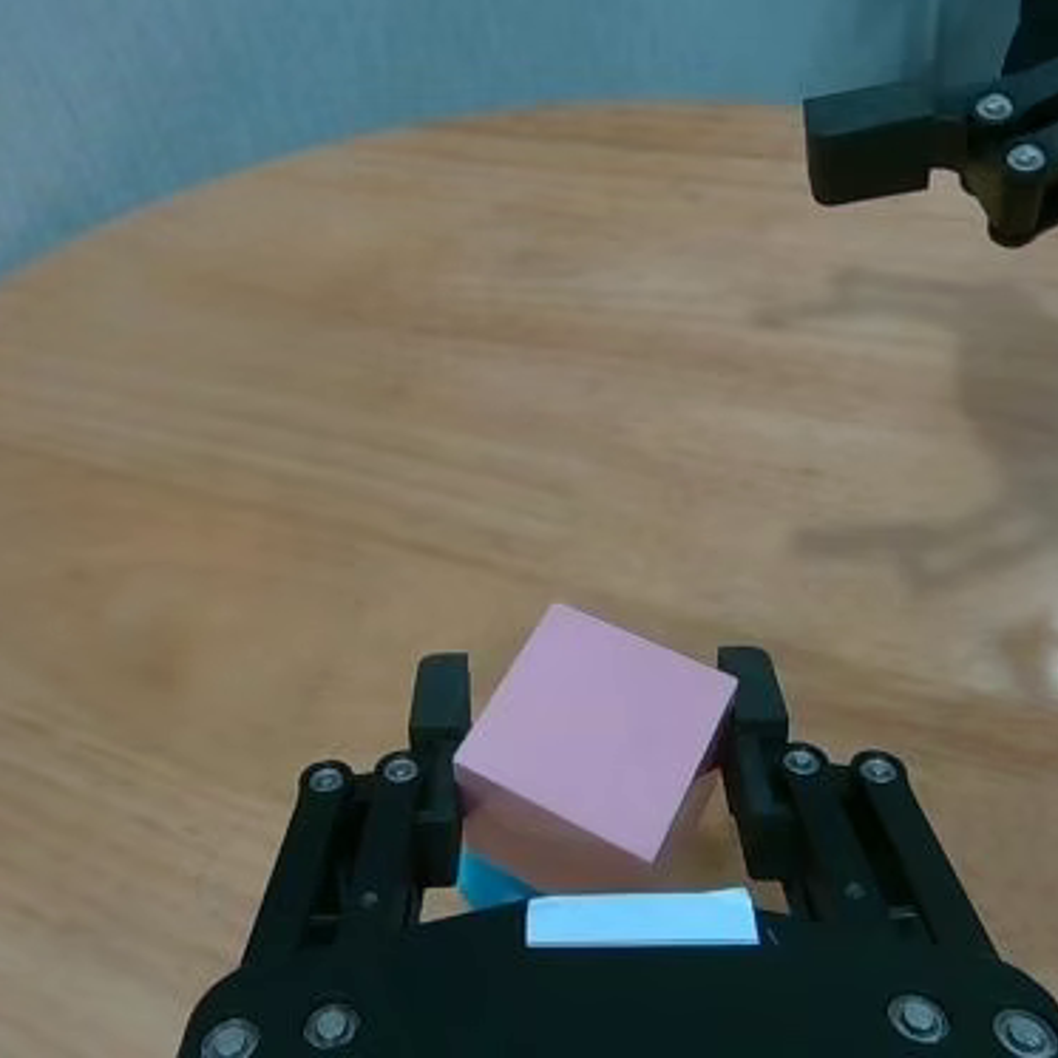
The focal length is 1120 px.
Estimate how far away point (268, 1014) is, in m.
0.096
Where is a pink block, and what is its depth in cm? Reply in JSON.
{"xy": [582, 761], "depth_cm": 14.5}
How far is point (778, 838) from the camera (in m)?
0.143
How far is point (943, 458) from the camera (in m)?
0.309
